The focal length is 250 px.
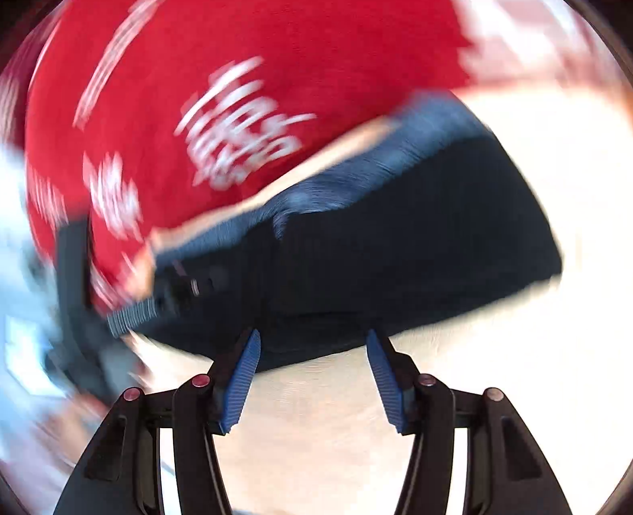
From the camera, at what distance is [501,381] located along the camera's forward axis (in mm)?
103

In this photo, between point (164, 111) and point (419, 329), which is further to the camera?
point (164, 111)

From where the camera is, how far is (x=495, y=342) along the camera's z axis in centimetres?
11.4

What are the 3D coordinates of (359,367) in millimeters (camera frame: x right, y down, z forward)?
(30, 76, 159)

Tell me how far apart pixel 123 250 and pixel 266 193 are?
468 mm

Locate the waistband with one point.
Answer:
[359,173]

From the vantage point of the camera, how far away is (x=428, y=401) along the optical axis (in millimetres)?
64

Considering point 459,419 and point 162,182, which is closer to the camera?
point 459,419

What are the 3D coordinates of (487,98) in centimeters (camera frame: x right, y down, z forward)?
(15.5, -14.6, 14.9)

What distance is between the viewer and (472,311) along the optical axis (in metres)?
0.13

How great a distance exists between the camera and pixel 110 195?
317 mm

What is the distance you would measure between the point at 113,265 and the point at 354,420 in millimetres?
772

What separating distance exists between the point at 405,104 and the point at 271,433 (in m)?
0.34

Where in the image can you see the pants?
[419, 245]

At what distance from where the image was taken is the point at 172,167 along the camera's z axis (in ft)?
0.88

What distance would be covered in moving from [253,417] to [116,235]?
0.49 m

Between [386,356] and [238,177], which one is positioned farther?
[238,177]

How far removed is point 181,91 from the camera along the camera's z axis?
0.599 ft

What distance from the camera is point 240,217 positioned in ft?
0.95
